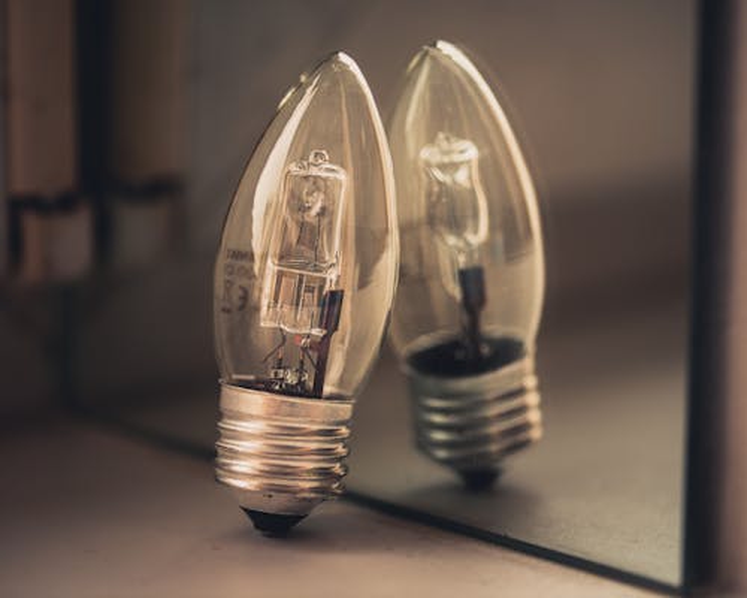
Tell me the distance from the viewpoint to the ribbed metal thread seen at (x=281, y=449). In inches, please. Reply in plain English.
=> The ribbed metal thread seen at (x=281, y=449) lies at roughly 16.3 inches from the camera.
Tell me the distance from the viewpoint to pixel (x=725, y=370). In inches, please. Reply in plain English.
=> Pixel (x=725, y=370) lies at roughly 16.1 inches from the camera.
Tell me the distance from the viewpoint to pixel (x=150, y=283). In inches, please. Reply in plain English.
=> Pixel (x=150, y=283) lies at roughly 22.0 inches from the camera.
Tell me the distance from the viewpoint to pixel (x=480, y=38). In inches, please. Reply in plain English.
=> Pixel (x=480, y=38) lies at roughly 19.5 inches from the camera.
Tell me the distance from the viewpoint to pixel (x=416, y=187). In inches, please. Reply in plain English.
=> Pixel (x=416, y=187) lies at roughly 17.7 inches from the camera.
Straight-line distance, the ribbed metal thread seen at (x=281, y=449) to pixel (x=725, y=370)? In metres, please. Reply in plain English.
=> Measured in 3D, the distance from the ribbed metal thread seen at (x=281, y=449) to pixel (x=725, y=370) is 0.091 metres.
